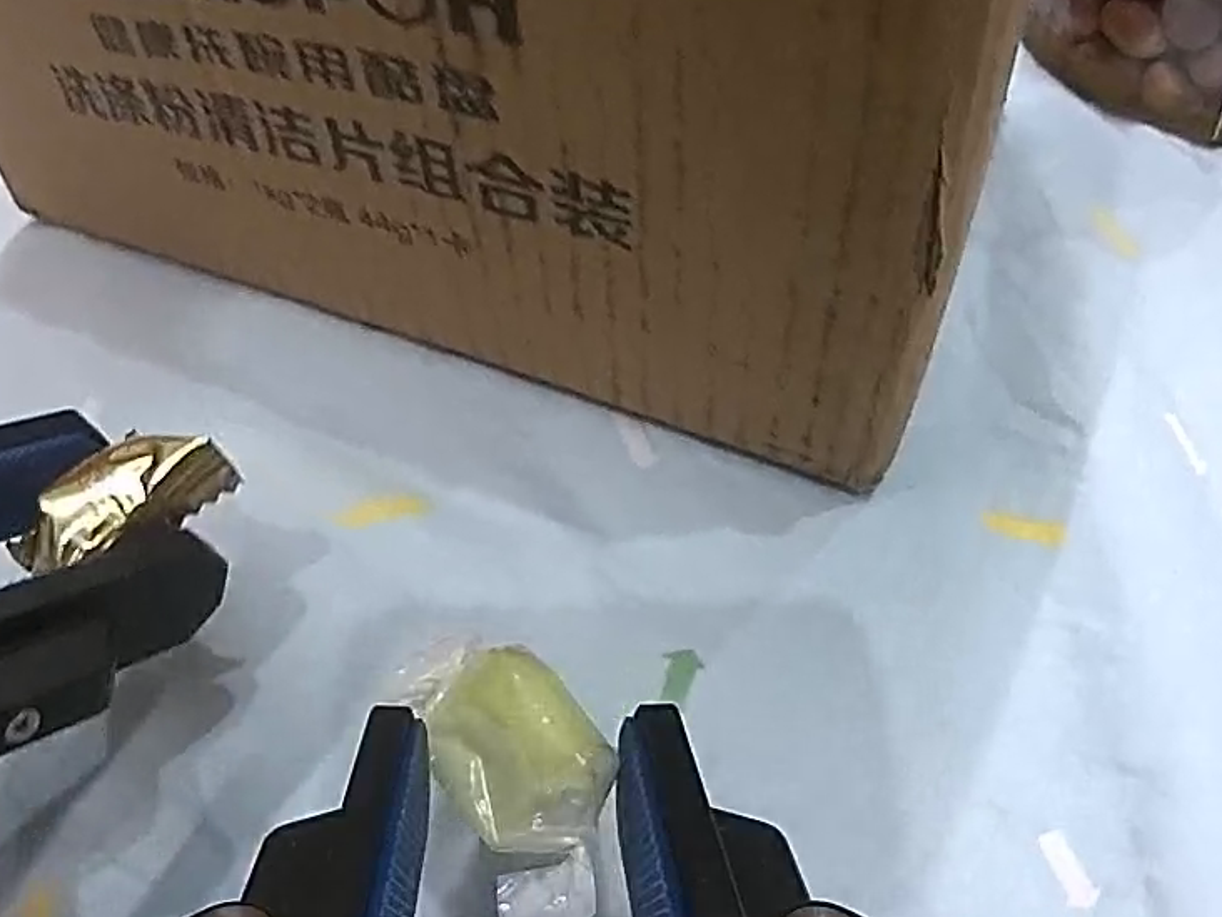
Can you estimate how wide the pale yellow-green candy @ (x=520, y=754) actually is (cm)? Something like 2.5 centimetres.
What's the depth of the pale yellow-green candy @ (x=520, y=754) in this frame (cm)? 11.9 centimetres from the camera.
